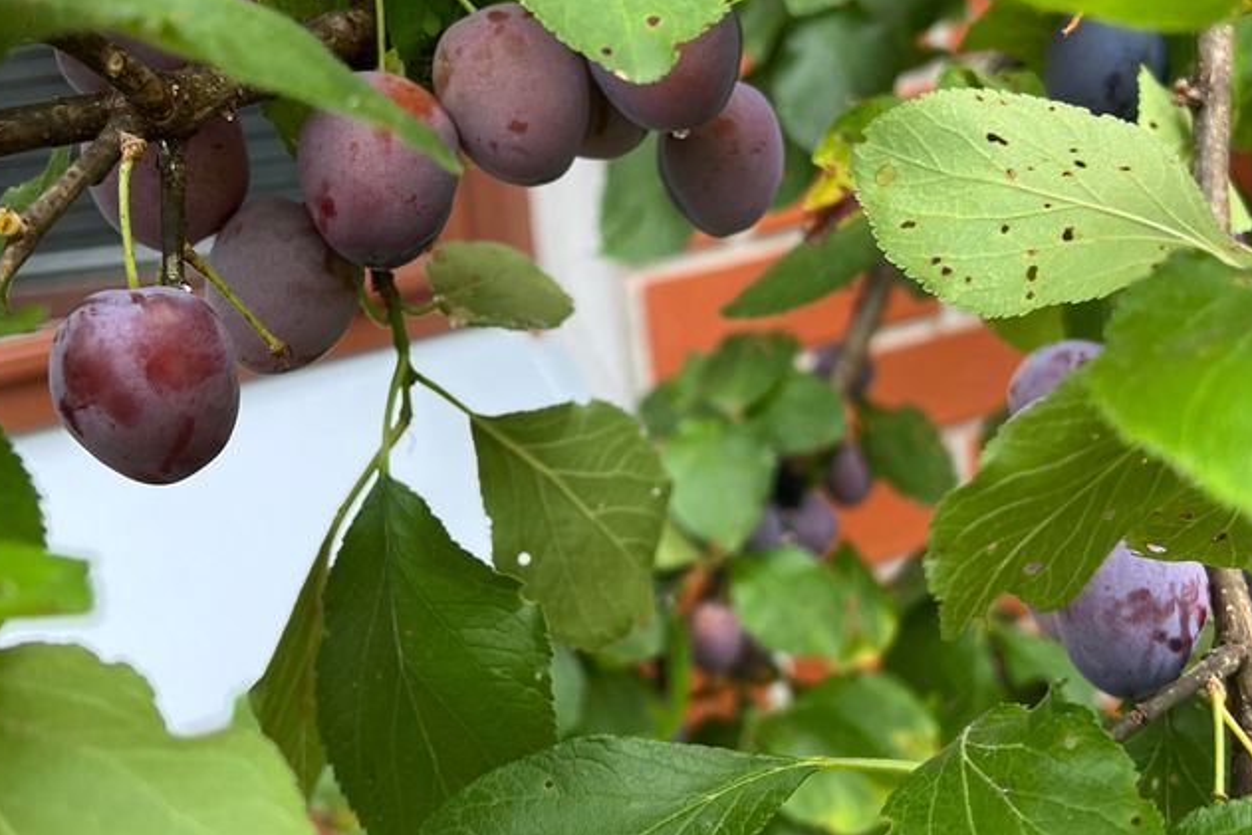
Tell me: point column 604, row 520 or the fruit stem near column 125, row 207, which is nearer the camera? the fruit stem near column 125, row 207
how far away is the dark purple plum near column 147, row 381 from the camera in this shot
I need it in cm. 34.9 cm
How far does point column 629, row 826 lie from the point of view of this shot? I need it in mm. 381 mm
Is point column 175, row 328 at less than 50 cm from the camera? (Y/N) Y
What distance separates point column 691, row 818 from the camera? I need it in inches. 15.1 in
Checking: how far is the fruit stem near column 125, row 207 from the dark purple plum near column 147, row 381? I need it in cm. 2.5 cm
